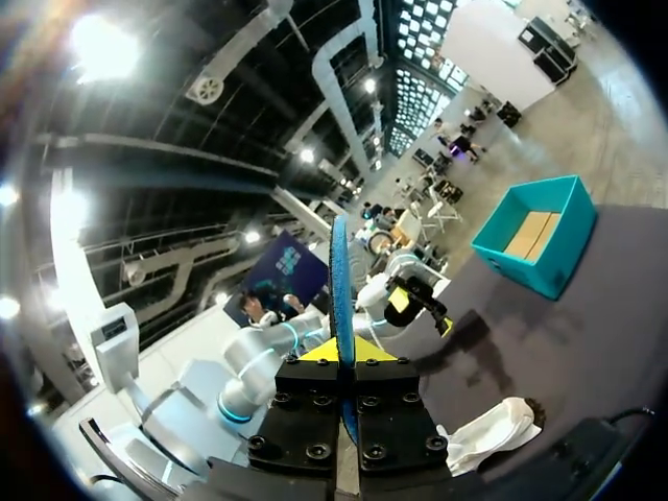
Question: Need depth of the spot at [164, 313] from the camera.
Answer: 173.0 inches

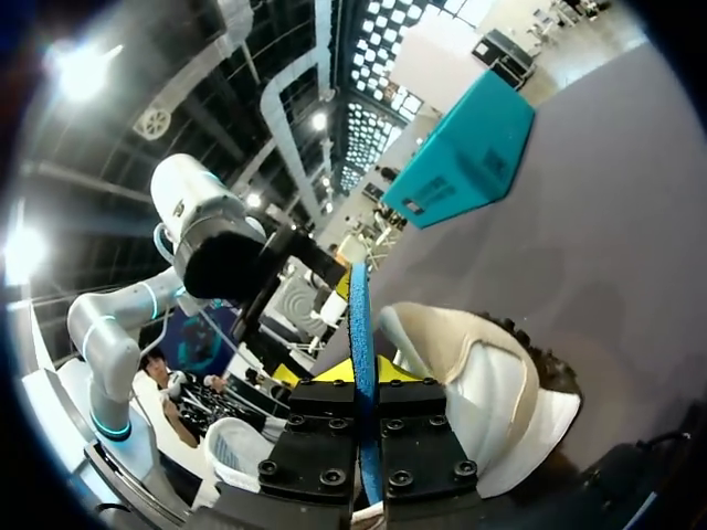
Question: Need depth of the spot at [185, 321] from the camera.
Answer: 55.7 inches

